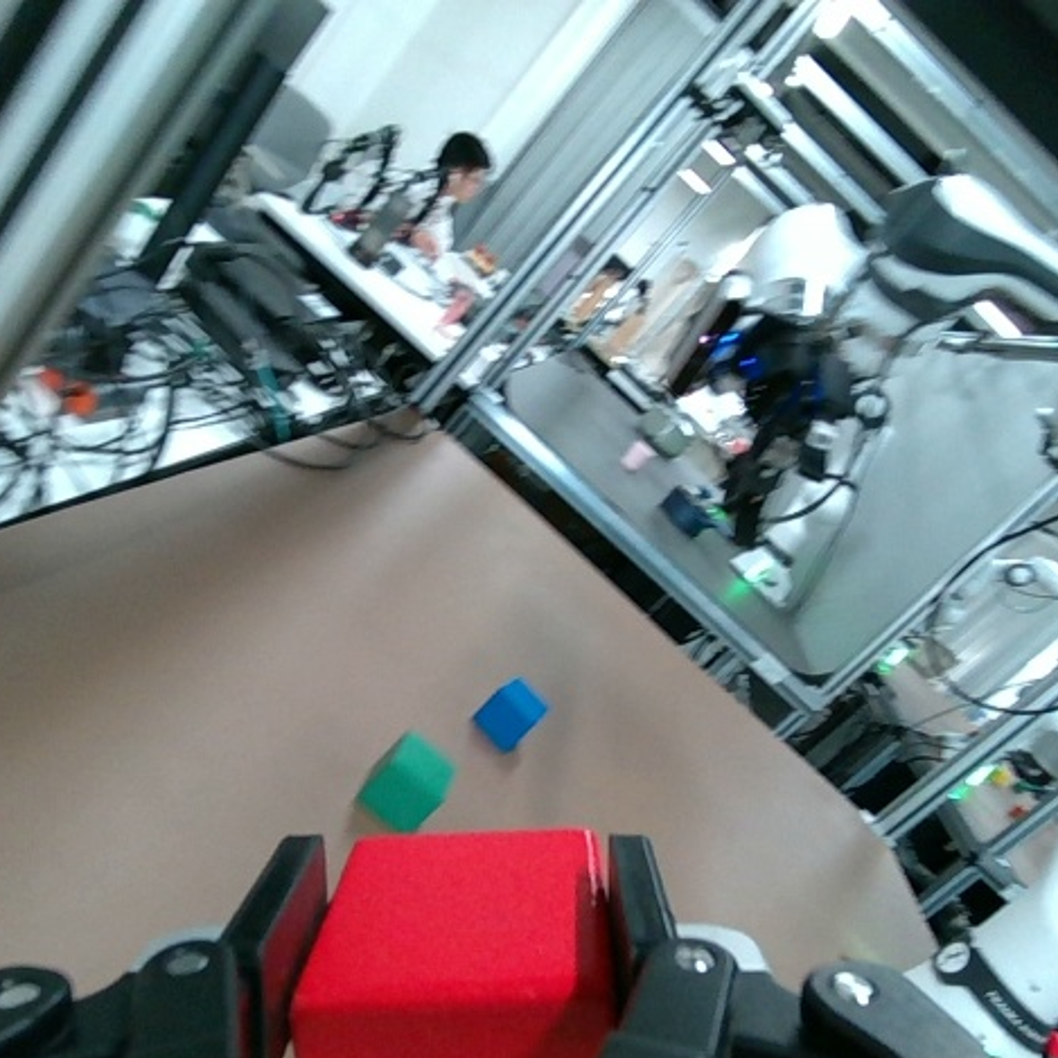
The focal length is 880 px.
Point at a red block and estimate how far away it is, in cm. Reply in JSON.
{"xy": [456, 968], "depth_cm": 13.4}
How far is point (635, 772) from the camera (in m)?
1.06
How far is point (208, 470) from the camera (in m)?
0.89
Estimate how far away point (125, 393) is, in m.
0.82
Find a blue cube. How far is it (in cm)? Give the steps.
Pixel: (513, 711)
Endpoints: (489, 736), (534, 691)
Span in pixels = √((534 - 489)² + (736 - 691)²) = 64 px
True span ≈ 6.5 cm
Distance from the camera = focal length · true span / span in pixels = 880 · 6.5 / 64 = 89.4 cm
